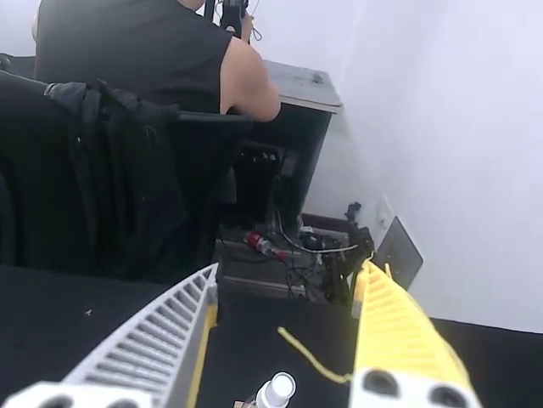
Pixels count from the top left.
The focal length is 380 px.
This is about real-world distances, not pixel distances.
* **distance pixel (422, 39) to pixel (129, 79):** 43.3 inches
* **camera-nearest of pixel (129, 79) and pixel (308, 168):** Pixel (129, 79)
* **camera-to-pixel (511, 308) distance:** 33.4 inches
